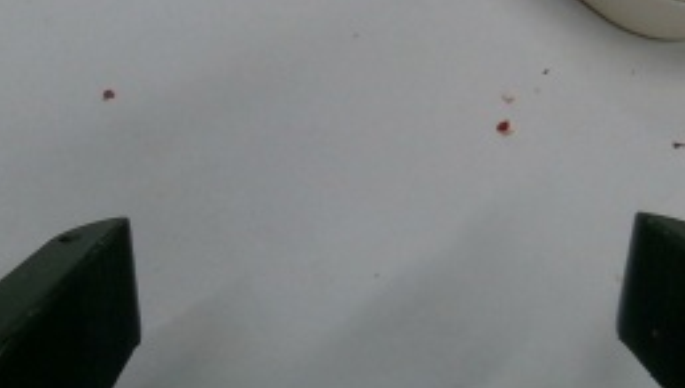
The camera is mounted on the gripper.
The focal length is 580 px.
Distance from camera to the point at [296, 277]: does it exceed 7 centimetres? Return a boolean.

true

Distance from camera to the point at [365, 291]: does it exceed 20 centimetres? Return a boolean.

false

Distance from camera to the point at [150, 317]: does it exceed 5 centimetres? Return a boolean.

true

Distance from camera to the point at [354, 51]: does it exceed 30 centimetres? Return a boolean.

false

Distance from camera to the point at [465, 376]: does it exceed 6.9 centimetres? Return a boolean.

true

Distance from camera to the point at [49, 155]: does it exceed 20 centimetres? Return a boolean.

false

Find the depth of the point at [112, 25]. Tell me briefly.

The depth of the point at [112, 25] is 15.7 centimetres.

Please estimate how far the point at [365, 291] lies from the point at [465, 376]. Tell me briefly.

The distance separating the point at [365, 291] and the point at [465, 376] is roughly 2.7 centimetres.

